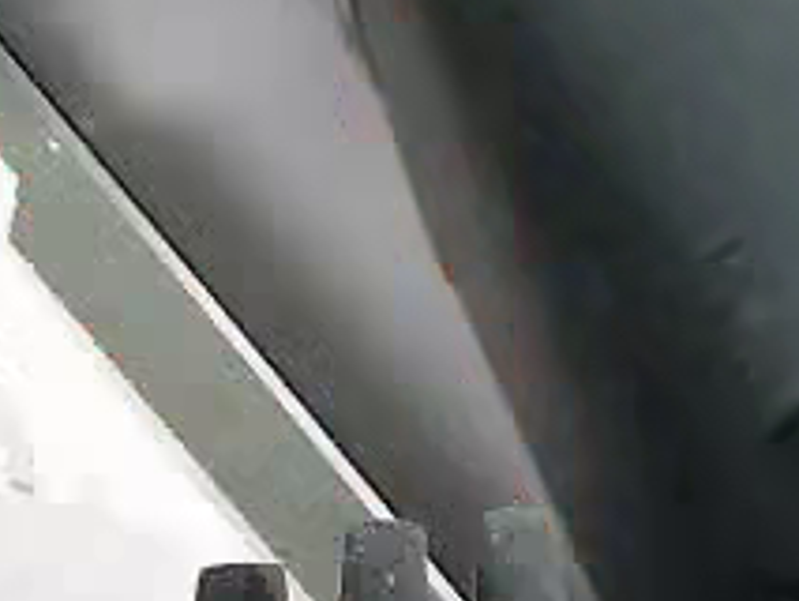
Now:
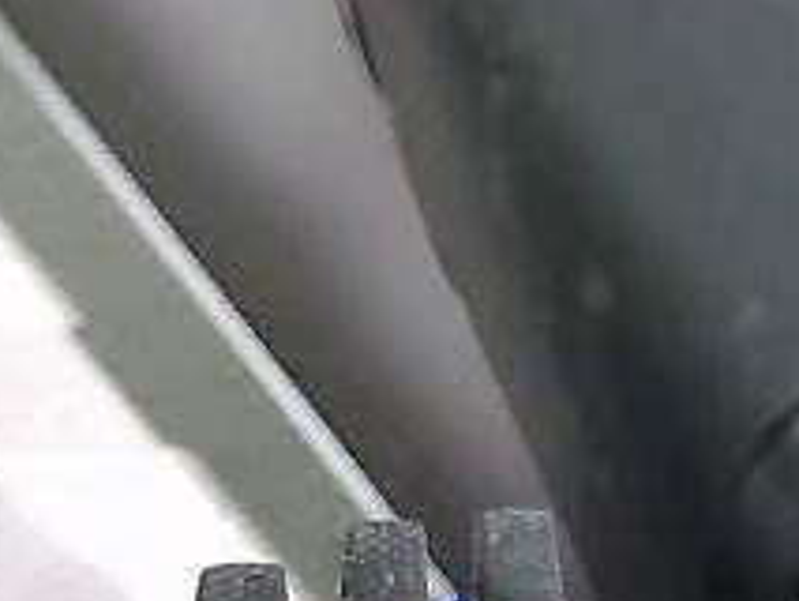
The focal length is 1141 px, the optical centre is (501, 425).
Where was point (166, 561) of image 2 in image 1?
out of view
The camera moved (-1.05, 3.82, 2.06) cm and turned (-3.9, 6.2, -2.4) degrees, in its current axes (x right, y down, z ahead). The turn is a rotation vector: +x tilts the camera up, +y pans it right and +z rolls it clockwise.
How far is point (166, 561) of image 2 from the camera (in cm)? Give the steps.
Same point in image 1: out of view, so can't triangulate
Estimated depth ≈ 65.0 cm
